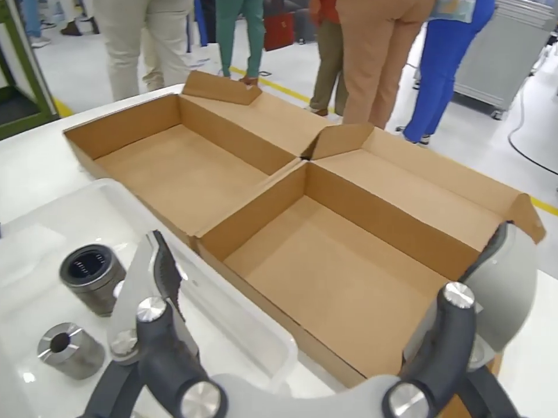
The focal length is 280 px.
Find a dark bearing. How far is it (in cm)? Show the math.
Pixel: (92, 278)
Opposite edges: (77, 297), (117, 257)
Size in pixels = sqrt((117 - 77)^2 + (297 - 257)^2) = 57 px
Actual size: about 5.2 cm
Depth = focal length * actual size / size in pixels = 280 * 5.2 / 57 = 25.5 cm
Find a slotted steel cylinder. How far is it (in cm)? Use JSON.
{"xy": [69, 349], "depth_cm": 23.4}
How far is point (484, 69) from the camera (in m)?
2.398
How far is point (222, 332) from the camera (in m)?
0.310
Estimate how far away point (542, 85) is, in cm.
359.8
